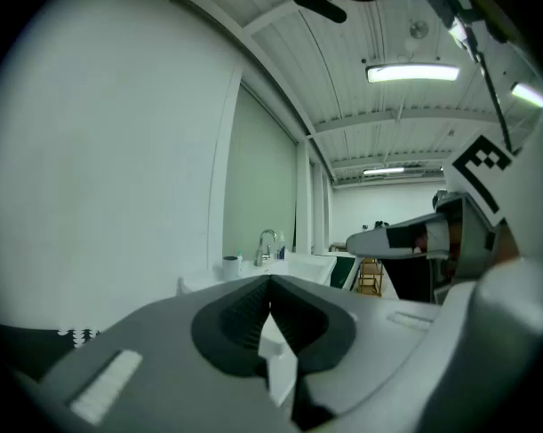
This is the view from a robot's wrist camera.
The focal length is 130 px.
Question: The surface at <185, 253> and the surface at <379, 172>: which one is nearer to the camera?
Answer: The surface at <185, 253>

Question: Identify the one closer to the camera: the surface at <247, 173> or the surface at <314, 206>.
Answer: The surface at <247, 173>

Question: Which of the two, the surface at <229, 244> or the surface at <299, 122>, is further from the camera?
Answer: The surface at <299, 122>

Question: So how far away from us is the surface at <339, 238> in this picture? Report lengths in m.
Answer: Approximately 4.30 metres

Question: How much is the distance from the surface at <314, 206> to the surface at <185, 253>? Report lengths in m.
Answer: Approximately 2.94 metres

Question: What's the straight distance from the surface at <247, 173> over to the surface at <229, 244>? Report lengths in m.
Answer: Approximately 0.67 metres

